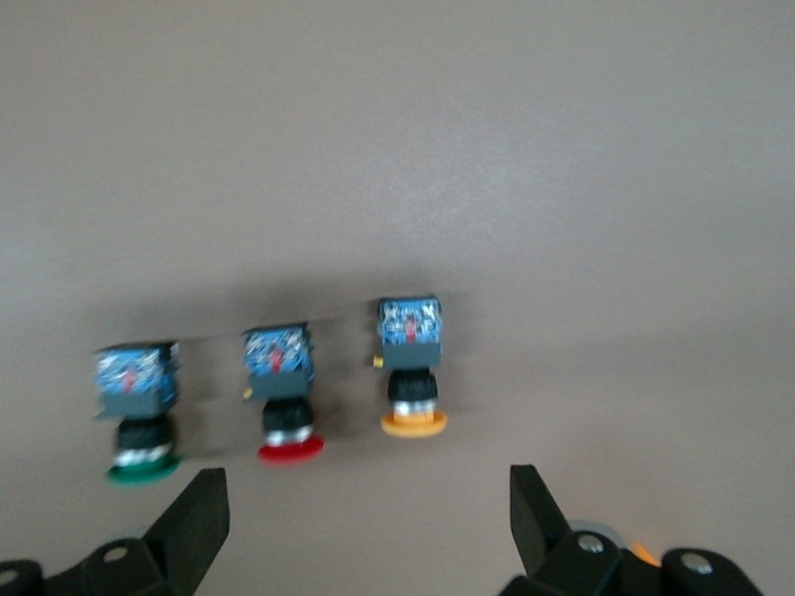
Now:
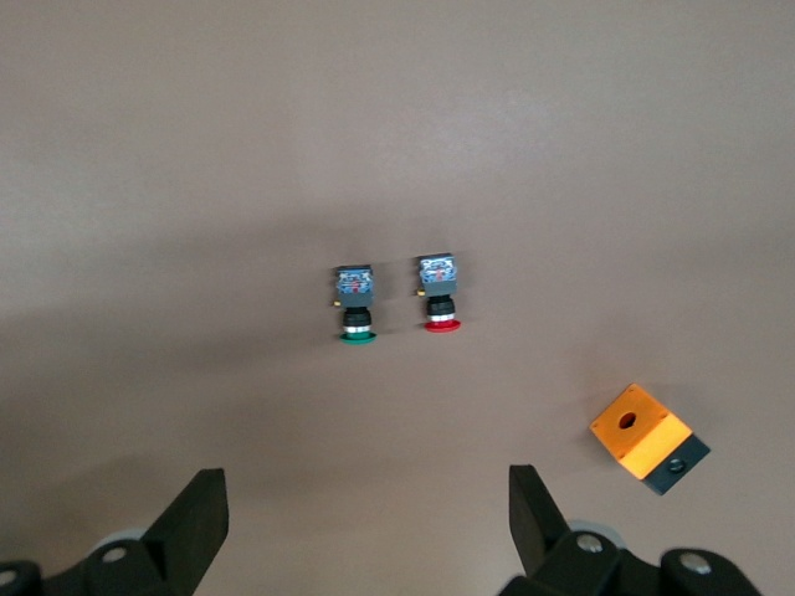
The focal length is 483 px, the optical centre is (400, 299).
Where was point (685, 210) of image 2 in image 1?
[696, 253]
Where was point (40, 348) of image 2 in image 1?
out of view
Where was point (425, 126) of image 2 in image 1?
[256, 114]
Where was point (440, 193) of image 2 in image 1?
[285, 223]
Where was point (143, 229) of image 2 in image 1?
out of view
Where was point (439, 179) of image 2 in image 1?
[282, 201]
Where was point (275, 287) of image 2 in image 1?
[16, 377]
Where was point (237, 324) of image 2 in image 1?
out of view
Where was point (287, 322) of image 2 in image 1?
[39, 435]
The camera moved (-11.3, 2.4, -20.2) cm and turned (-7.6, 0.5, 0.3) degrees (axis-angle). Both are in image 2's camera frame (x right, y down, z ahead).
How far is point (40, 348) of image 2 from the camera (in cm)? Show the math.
Match in image 1: out of view, so can't triangulate
Estimated depth ≈ 51.2 cm
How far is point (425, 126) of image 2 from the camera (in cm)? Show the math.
Match in image 1: (256, 114)
Lens distortion: small
With the camera's turn undone = (256, 114) rotated by (7.6, -0.5, -0.3) degrees = (241, 36)
Disparity in x = 241 − 425 = -184 px
Pixels from centre = 241 − 400 = -159 px
Depth = (focal length × move right − pixels from centre × move ahead) ÷ disparity = (483 × (-11.3) − (-159) × (-20.2)) ÷ (-184) = (-5457.9 − 3211.8) ÷ (-184) = -8669.7 ÷ (-184) = 47.1 cm
